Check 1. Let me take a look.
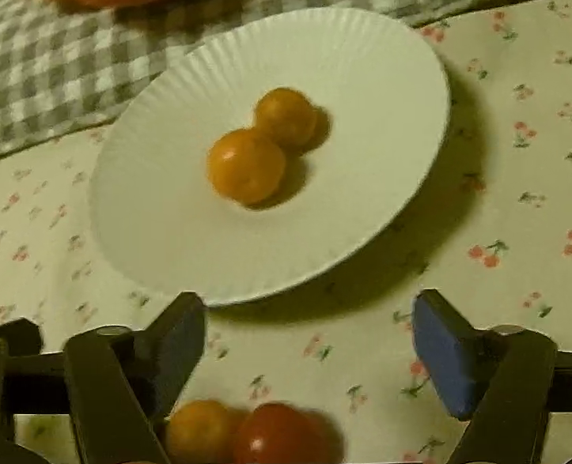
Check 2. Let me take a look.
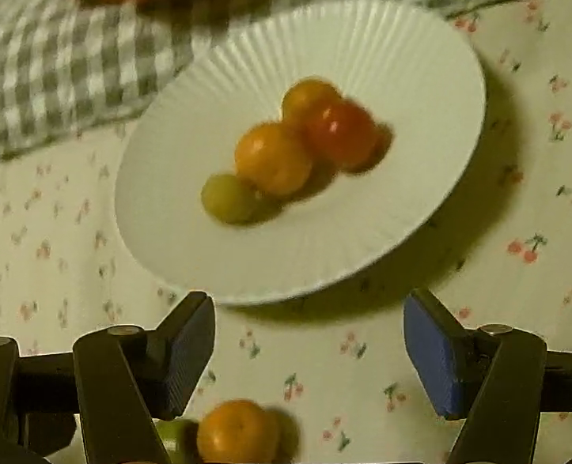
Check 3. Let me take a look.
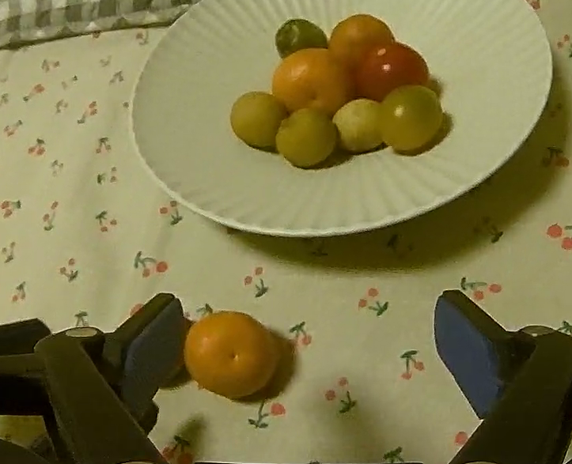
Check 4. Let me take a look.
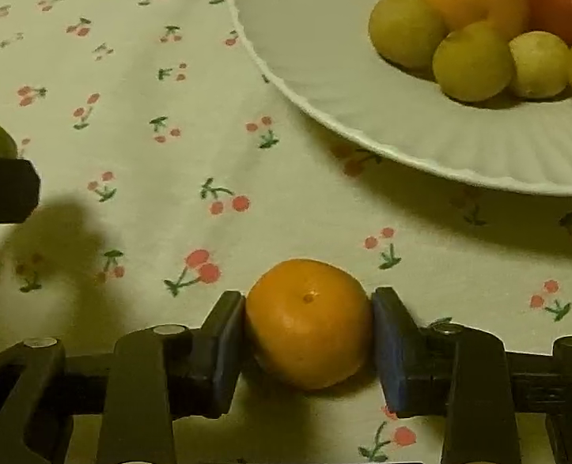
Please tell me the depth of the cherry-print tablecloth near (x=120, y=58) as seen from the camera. About 9.5 in.
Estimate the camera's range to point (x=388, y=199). About 7.5 in.
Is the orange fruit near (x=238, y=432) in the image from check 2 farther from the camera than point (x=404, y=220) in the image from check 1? No.
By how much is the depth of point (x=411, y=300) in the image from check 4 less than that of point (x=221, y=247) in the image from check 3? 4.3 in.
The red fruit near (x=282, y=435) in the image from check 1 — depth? About 8.9 in.
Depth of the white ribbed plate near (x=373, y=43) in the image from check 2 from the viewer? About 13.2 in.
